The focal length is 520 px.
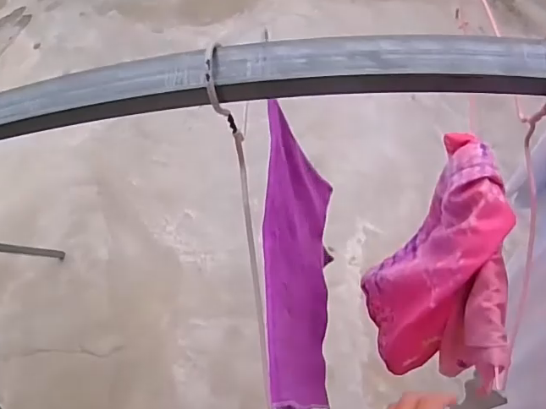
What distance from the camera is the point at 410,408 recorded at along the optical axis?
0.37m

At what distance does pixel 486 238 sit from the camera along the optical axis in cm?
42.6

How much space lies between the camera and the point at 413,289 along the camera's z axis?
522 mm

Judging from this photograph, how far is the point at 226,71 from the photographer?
0.880 feet

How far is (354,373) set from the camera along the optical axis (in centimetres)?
136.6

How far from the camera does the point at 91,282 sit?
1.71 metres

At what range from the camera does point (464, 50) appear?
0.25 meters

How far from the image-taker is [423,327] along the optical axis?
1.733 ft
